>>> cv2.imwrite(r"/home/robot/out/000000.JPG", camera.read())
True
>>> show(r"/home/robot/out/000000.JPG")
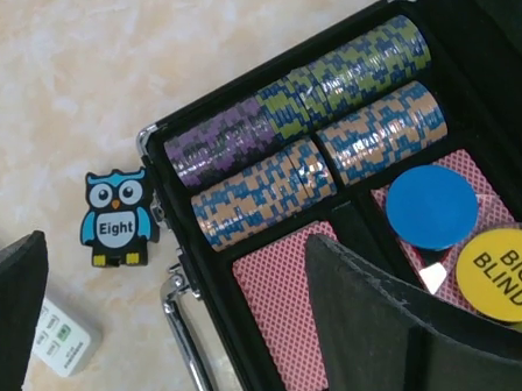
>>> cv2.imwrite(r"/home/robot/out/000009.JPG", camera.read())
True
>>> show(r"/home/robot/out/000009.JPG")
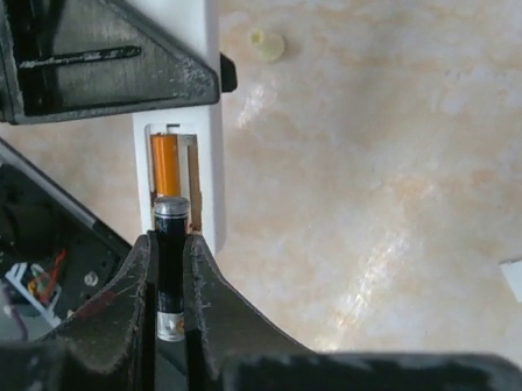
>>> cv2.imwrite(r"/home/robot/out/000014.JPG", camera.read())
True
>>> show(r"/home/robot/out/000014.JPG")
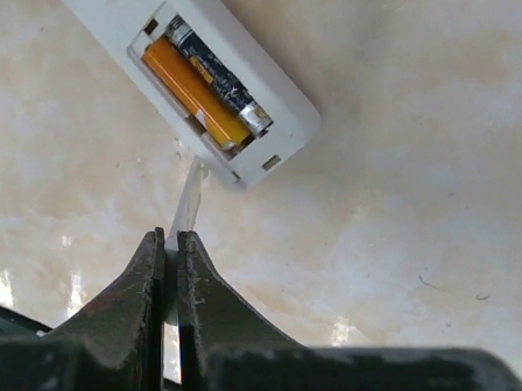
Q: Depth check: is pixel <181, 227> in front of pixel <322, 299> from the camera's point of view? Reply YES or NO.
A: YES.
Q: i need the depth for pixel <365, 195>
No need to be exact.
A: 174 millimeters.
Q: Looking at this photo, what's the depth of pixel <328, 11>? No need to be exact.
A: 155 millimeters.
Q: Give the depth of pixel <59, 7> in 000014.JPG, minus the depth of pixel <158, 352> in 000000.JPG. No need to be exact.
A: -157 millimeters.
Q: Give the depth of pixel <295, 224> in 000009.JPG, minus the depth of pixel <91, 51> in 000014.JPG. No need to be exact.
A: 236 millimeters.
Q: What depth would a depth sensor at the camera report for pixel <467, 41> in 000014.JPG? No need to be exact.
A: 146 millimeters.
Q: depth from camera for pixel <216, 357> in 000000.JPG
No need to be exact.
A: 334 millimeters.
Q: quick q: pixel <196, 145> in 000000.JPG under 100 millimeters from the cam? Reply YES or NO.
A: NO.
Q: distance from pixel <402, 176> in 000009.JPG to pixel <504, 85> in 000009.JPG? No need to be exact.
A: 91 millimeters.
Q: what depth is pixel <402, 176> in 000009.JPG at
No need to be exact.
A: 393 millimeters.
